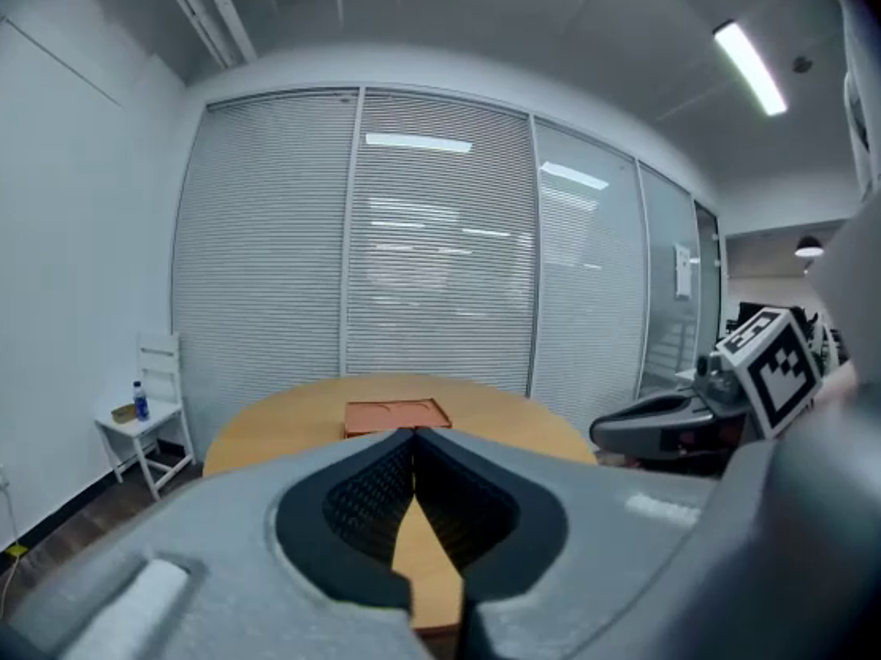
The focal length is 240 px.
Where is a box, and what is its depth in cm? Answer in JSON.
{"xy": [395, 418], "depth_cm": 54.4}
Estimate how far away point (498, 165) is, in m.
1.277
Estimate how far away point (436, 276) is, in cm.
125.9
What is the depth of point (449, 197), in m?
1.247
